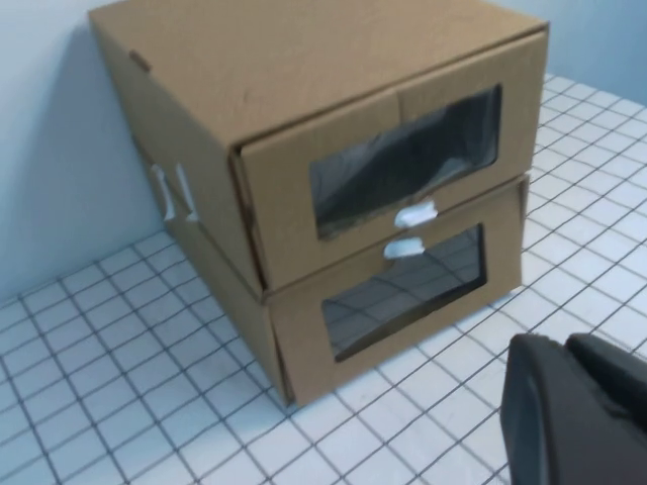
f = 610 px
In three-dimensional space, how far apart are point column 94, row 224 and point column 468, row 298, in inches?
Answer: Straight line: 18.0 in.
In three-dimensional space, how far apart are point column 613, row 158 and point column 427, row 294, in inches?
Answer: Straight line: 15.3 in.
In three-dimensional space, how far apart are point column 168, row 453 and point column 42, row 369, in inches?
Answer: Straight line: 7.5 in.
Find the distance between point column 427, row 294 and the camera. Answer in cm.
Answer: Depth: 59.0 cm.
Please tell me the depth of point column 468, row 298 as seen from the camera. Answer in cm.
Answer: Roughly 61.7 cm from the viewpoint.
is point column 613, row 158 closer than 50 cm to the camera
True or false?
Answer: false
